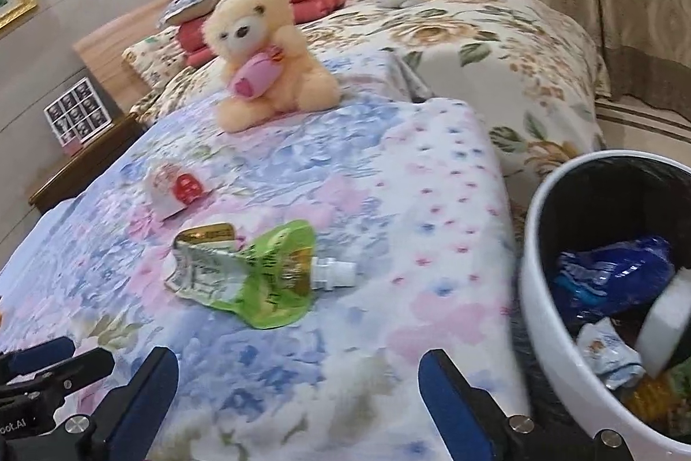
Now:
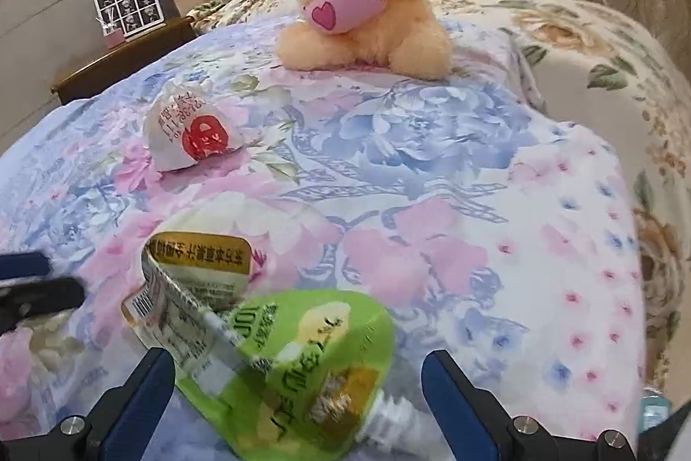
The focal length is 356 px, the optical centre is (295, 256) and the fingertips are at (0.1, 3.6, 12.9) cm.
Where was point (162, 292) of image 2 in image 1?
[189, 264]
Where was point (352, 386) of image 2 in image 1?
[300, 258]
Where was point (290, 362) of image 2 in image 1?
[265, 255]
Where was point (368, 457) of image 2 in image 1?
[324, 298]
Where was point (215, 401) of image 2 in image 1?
[234, 303]
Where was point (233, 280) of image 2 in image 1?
[229, 244]
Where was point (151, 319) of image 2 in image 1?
[186, 285]
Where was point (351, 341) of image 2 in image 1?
[292, 238]
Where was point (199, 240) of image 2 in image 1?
[205, 229]
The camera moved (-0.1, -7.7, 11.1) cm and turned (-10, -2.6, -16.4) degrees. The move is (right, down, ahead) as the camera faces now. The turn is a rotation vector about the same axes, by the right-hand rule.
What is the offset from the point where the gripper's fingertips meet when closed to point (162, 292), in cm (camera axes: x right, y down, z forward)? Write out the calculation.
In image 1: (189, 264)
Lens distortion: small
With the camera's turn undone = (189, 264) rotated by (10, 2.6, 16.4) degrees = (215, 174)
Parallax in y = 174 - 292 = -118 px
Pixels from centre = 174 - 256 = -82 px
Depth = (focal length * move down - pixels from centre * move ahead) / parallax = (356 * (-7.7) - (-82) * 11.1) / (-118) = (-2741.2 - (-910.2)) / (-118) = -1831 / (-118) = 15.5 cm
Right of the camera ~ -6.1 cm
Down from the camera ~ 1.7 cm
Offset = (right, down, depth) - fingertips = (-6.1, 1.7, 15.5) - (0.1, 3.6, 12.9) = (-6.2, -1.9, 2.6) cm
Would the fingertips close on that exact spot? no
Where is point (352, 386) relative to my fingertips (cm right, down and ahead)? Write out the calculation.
In image 1: (300, 258)
Lens distortion: small
With the camera's turn undone = (300, 258) rotated by (10, 2.6, 16.4) degrees = (324, 200)
Parallax in y = 200 - 386 = -186 px
Pixels from centre = 200 - 256 = -56 px
Depth = (focal length * move down - pixels from centre * move ahead) / parallax = (356 * (-7.7) - (-56) * 11.1) / (-186) = (-2741.2 - (-621.6)) / (-186) = -2119.6 / (-186) = 11.4 cm
Right of the camera ~ 1.9 cm
Down from the camera ~ 4.4 cm
Offset = (right, down, depth) - fingertips = (1.9, 4.4, 11.4) - (0.1, 3.6, 12.9) = (1.8, 0.8, -1.5) cm
Would the fingertips close on that exact spot? yes
